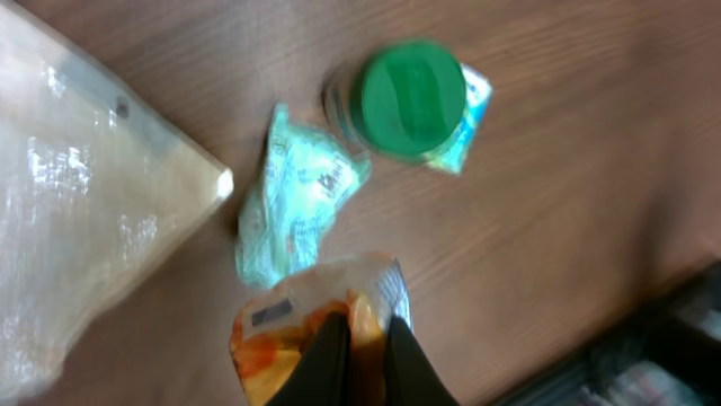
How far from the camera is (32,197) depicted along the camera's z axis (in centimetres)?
19.9

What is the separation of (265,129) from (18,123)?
0.436 ft

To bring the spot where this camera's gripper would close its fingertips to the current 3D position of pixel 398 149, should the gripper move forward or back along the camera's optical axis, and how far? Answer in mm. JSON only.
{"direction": "forward", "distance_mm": 109}

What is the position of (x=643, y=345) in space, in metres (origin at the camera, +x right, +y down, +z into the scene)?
(0.335, 0.168, 0.430)

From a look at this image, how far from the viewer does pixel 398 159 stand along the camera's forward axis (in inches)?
11.80

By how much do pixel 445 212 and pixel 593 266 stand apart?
0.704 feet

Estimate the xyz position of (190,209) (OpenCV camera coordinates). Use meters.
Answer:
(-0.115, 0.004, 0.246)

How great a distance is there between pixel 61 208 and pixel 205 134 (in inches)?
3.62

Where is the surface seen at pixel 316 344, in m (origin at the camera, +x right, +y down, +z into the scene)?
(-0.009, 0.029, 0.075)

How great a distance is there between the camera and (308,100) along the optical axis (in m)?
0.265

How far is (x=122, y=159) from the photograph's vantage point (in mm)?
221

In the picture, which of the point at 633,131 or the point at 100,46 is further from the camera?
the point at 633,131

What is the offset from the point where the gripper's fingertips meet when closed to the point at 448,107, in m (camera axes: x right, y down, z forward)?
(0.051, -0.089, 0.114)

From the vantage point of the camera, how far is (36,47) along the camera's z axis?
189mm

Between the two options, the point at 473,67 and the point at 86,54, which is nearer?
the point at 86,54

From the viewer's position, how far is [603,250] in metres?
0.411

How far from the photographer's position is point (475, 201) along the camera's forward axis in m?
0.336

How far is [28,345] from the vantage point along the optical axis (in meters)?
0.221

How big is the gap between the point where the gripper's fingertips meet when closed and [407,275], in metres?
0.242

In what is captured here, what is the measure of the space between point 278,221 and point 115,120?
0.113 metres

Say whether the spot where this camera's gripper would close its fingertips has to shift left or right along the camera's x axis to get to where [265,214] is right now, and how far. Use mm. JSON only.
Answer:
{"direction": "left", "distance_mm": 62}

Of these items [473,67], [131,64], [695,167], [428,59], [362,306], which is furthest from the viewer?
[695,167]

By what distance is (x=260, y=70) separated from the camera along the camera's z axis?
0.818 ft

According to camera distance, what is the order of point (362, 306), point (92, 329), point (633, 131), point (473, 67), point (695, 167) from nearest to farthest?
point (362, 306)
point (92, 329)
point (473, 67)
point (633, 131)
point (695, 167)

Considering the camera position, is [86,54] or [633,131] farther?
[633,131]

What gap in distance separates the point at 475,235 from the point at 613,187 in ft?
0.576

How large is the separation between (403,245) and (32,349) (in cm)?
26.5
